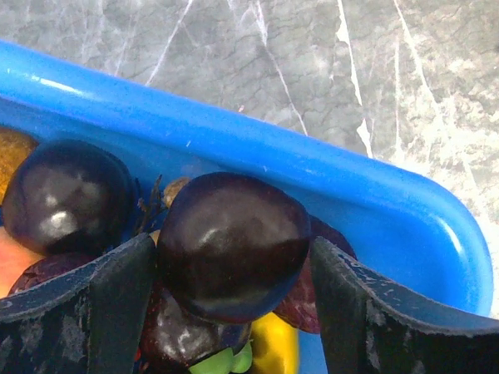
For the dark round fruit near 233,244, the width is 5 cm.
